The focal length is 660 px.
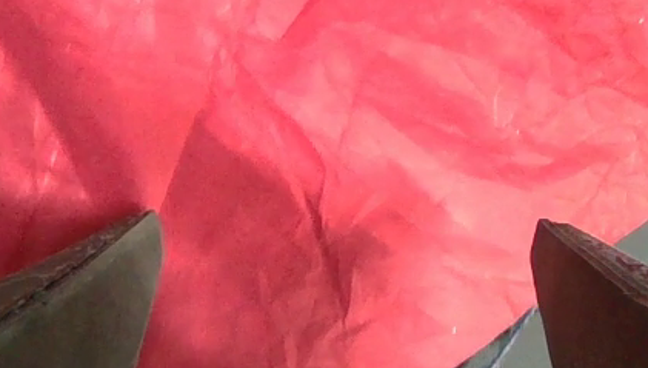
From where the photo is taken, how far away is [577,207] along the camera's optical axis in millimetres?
211

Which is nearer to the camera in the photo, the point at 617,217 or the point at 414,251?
the point at 414,251

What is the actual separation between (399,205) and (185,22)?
7.5 cm

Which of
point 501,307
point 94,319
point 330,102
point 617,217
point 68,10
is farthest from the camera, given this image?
point 617,217

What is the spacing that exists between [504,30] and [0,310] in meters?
0.15

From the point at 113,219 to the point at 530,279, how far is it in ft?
0.41

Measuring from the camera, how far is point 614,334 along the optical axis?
0.10 meters

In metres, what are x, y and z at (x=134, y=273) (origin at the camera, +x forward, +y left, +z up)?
(0.137, 0.038, -0.018)

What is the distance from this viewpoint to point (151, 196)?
154mm

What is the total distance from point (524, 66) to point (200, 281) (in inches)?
4.44

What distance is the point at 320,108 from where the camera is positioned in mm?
171

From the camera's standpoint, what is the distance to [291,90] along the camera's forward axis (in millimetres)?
166

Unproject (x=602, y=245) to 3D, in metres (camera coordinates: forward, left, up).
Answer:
(0.120, -0.052, -0.011)

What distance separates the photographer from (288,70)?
164 mm

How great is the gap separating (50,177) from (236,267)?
4.8 cm

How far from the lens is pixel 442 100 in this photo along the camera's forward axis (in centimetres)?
18.6

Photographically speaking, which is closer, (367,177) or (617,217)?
(367,177)

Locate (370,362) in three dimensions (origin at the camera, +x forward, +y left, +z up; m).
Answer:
(0.185, -0.013, -0.049)

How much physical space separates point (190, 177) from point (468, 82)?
8.4 cm

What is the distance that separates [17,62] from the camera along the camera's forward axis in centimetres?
13.5

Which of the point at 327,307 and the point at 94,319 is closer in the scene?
the point at 94,319

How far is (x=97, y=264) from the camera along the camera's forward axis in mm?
117

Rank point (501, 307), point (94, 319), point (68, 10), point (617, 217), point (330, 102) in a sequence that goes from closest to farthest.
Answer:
point (94, 319) → point (68, 10) → point (330, 102) → point (501, 307) → point (617, 217)
